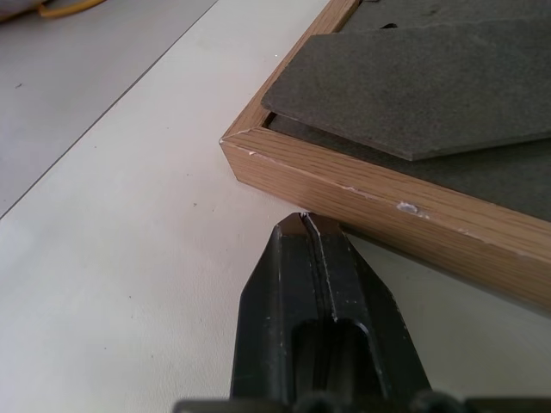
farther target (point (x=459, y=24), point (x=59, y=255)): Point (x=59, y=255).
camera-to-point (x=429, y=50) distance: 9.0 centimetres.
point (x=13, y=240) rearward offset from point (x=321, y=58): 2.3 centimetres.
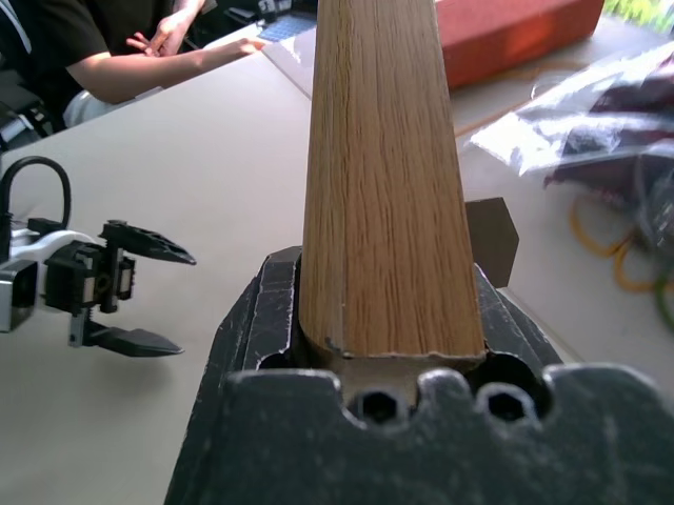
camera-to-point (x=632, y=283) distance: 30.2 centimetres.
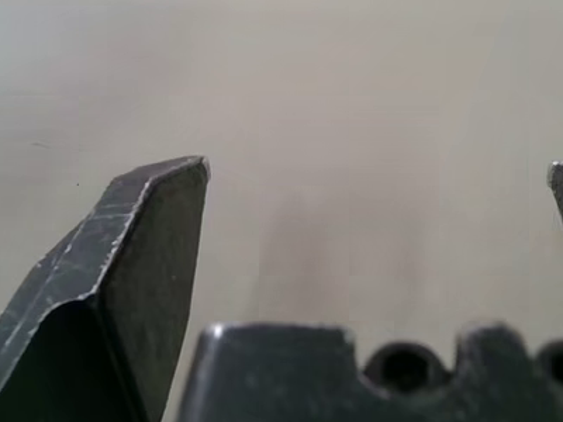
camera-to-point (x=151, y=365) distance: 7.3 centimetres.
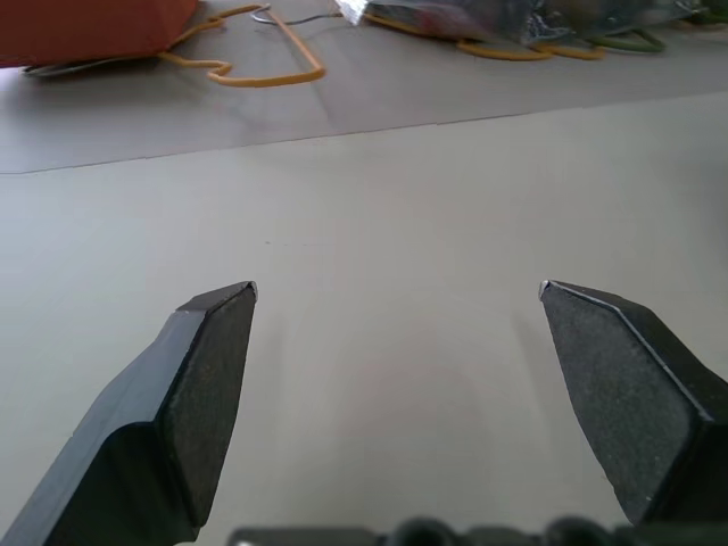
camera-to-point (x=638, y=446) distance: 6.8 centimetres.
